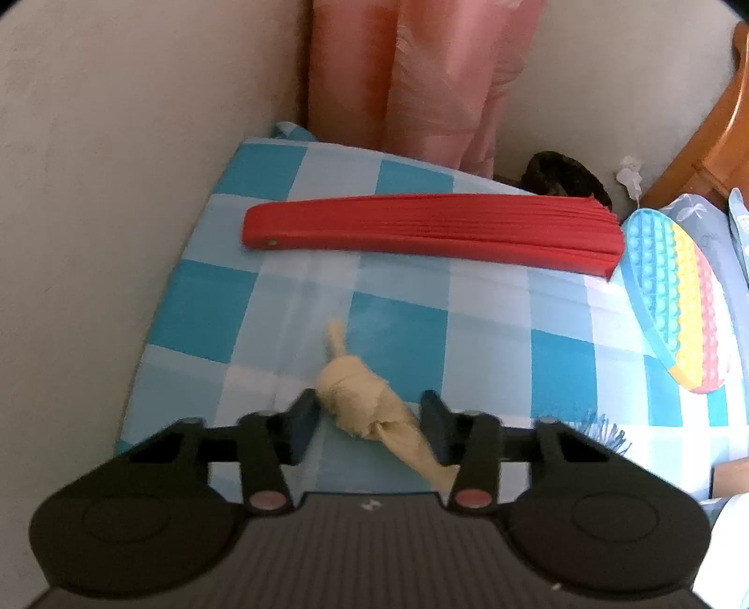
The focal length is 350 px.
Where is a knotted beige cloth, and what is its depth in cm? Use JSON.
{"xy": [370, 403], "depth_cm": 13.4}
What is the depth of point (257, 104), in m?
0.240
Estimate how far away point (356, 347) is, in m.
0.183
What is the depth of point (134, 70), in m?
0.095
